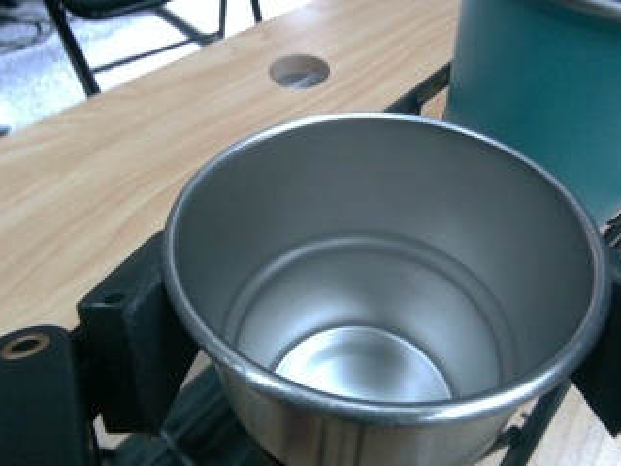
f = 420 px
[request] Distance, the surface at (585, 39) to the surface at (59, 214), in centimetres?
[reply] About 27.0 cm.
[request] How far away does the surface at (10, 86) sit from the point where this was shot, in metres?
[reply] About 1.371 m.
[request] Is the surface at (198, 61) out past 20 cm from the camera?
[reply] Yes.
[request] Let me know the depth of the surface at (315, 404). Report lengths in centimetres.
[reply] About 5.3 cm.
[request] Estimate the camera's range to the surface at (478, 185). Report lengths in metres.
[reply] About 0.089 m.
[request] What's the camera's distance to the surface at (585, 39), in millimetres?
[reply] About 74 mm.
